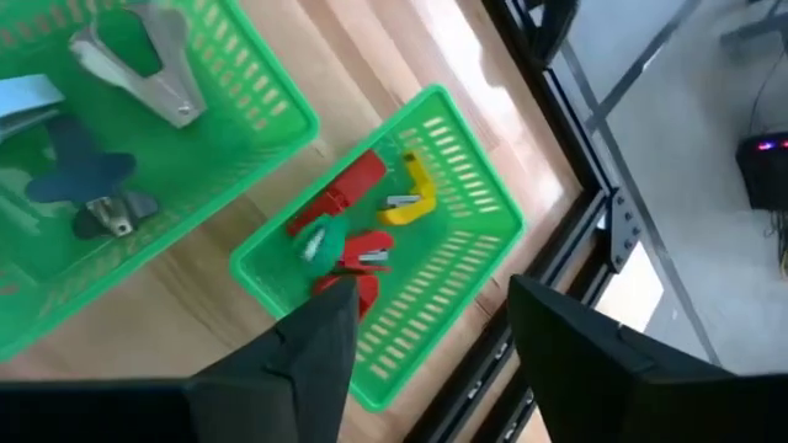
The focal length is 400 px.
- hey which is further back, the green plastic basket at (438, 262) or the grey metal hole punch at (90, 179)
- The green plastic basket.
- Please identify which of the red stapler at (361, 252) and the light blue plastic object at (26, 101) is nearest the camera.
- The light blue plastic object.
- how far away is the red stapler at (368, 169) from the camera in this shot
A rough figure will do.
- About 247mm.
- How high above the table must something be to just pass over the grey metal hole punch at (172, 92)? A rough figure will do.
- About 31mm.
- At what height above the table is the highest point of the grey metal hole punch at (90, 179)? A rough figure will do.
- About 35mm.
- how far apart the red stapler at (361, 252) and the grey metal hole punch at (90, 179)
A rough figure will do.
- About 142mm.
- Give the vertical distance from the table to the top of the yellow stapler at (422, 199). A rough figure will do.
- About 22mm.
